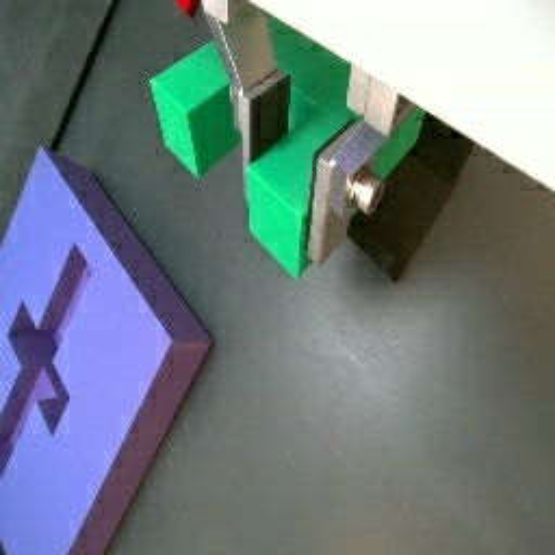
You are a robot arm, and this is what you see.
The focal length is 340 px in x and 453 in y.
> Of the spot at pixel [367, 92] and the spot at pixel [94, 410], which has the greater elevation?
spot at pixel [367, 92]
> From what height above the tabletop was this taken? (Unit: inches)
9.6
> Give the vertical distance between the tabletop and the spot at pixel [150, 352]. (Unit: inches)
2.1
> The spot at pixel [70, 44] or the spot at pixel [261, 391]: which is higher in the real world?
spot at pixel [70, 44]
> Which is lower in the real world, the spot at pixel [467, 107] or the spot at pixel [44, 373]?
spot at pixel [44, 373]
